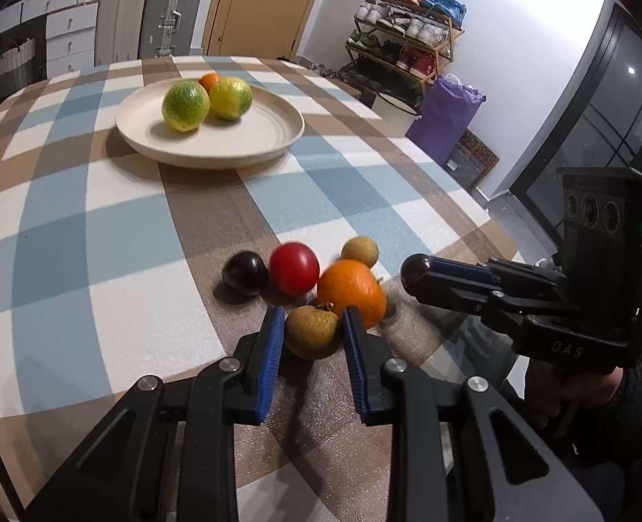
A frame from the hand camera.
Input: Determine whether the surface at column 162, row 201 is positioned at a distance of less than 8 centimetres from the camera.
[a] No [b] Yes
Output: [a]
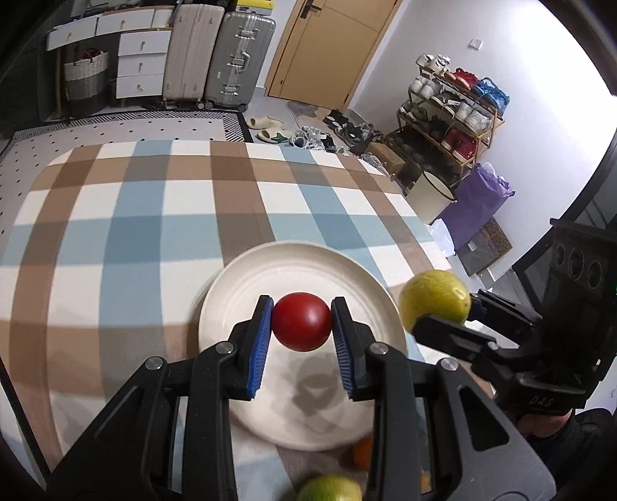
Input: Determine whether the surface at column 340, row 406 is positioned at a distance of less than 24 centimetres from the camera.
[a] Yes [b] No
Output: [a]
